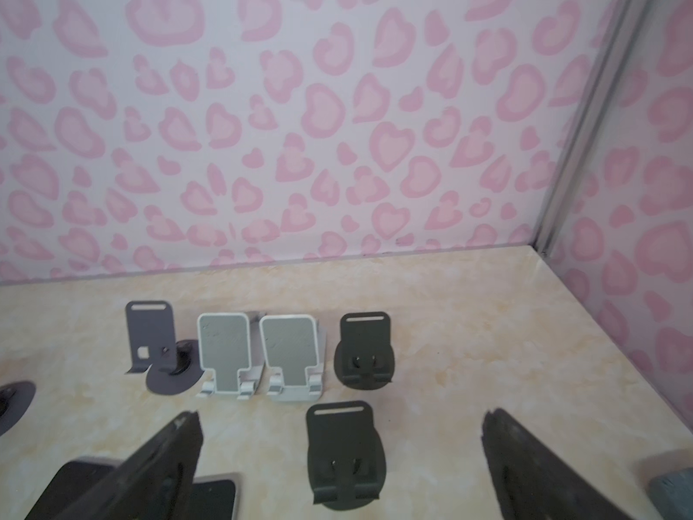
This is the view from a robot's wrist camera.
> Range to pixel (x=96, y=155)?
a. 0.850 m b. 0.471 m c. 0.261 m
b.
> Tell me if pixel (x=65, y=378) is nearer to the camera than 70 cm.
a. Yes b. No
a.
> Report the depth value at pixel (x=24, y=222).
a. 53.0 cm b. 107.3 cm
a.
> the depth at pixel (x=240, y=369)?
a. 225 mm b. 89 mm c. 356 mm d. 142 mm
c.
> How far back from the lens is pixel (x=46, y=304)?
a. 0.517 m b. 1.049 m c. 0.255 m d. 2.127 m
a.
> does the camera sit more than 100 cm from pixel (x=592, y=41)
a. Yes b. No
b.
